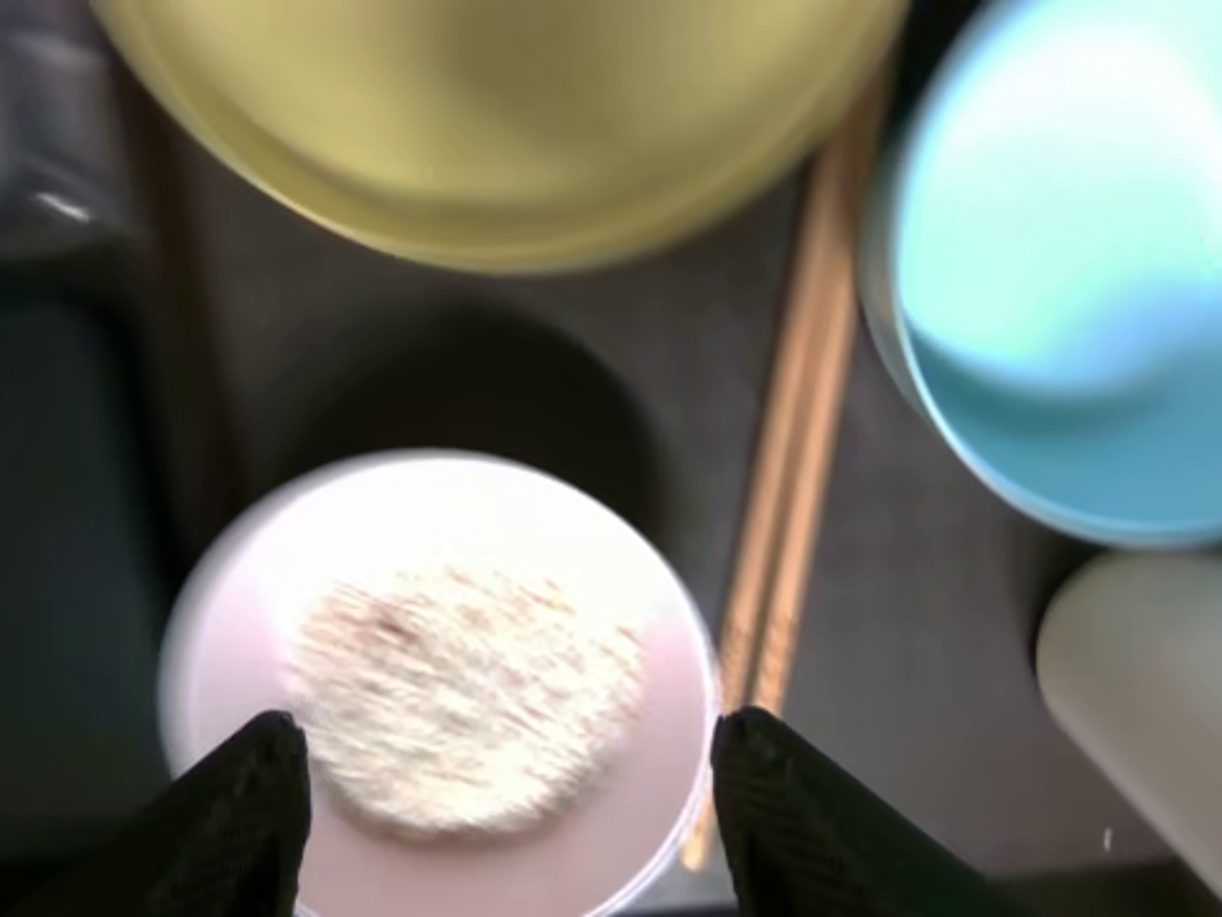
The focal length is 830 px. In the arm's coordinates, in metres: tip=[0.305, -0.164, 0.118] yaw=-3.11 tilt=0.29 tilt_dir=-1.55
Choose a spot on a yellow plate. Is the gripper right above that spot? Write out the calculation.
Yellow plate: at (505, 136)
Spot straight below the gripper: (498, 521)
Gap right in the picture ~ 0.001 m
Gap up in the picture ~ 0.093 m
Picture right, in the arm's axes = (cos(yaw), sin(yaw)) = (cos(-3.11), sin(-3.11)) = (-1.000, -0.032)
Picture up, in the arm's axes = (-sin(yaw), cos(yaw)) = (0.032, -1.000)
Move = gap right * picture right + gap up * picture up = 0.001 * (-1.000, -0.032) + 0.093 * (0.032, -1.000) = (0.002, -0.093) m
Target = tip + move = (0.305, -0.164) + (0.002, -0.093) = (0.307, -0.257) m
Length of the move = sqrt(0.002**2 + (-0.093)**2) = 0.093 m
Lined up (within 0.02 m)? 0.093 >= 0.02, so no
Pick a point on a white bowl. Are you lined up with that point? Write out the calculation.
White bowl: at (398, 500)
Spot straight below the gripper: (498, 521)
Gap right in the picture ~ -0.025 m
Gap up in the picture ~ 0.006 m
Picture right, in the arm's axes = (cos(yaw), sin(yaw)) = (cos(-3.11), sin(-3.11)) = (-1.000, -0.032)
Picture up, in the arm's axes = (-sin(yaw), cos(yaw)) = (0.032, -1.000)
Move = gap right * picture right + gap up * picture up = -0.025 * (-1.000, -0.032) + 0.006 * (0.032, -1.000) = (0.025, -0.005) m
Target = tip + move = (0.305, -0.164) + (0.025, -0.005) = (0.330, -0.169) m
Length of the move = sqrt(0.025**2 + (-0.005)**2) = 0.025 m
Lined up (within 0.02 m)? 0.025 >= 0.02, so no
